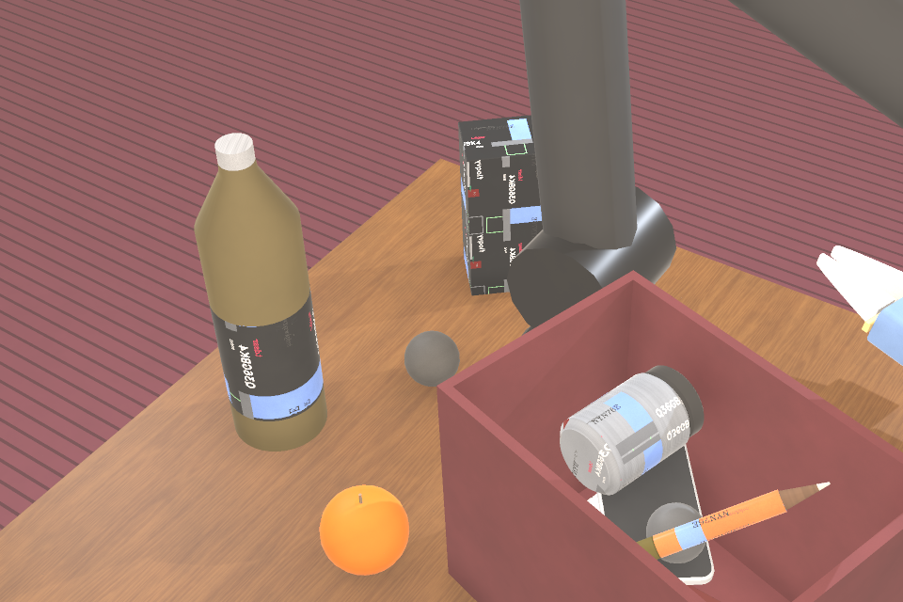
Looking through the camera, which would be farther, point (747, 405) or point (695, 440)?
point (695, 440)

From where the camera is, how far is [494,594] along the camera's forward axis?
1.063m

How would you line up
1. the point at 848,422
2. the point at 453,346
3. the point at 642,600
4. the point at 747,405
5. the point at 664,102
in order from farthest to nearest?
the point at 664,102 → the point at 453,346 → the point at 747,405 → the point at 848,422 → the point at 642,600

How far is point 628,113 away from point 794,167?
1978 millimetres

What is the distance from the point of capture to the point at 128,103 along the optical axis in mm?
3265

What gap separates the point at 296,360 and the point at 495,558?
26.5cm

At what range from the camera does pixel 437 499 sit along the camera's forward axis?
1.182 meters

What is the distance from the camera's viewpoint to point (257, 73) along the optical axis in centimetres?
334.8

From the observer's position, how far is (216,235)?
1.083 meters

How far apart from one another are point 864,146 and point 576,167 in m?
2.111

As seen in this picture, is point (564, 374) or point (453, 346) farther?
point (453, 346)

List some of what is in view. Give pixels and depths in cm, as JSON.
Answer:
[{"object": "box", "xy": [497, 198], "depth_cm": 130.9}, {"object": "marker", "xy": [726, 520], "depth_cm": 90.9}]

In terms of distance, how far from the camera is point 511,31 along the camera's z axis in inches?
136.19

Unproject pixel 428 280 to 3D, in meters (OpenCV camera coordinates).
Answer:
(-0.024, -0.021, 1.410)

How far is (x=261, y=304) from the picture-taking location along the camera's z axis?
3.664 ft

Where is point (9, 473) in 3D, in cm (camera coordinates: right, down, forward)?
(-77.8, 30.4, 236.0)

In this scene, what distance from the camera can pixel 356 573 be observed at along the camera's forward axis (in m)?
1.098

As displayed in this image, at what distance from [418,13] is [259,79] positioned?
495mm
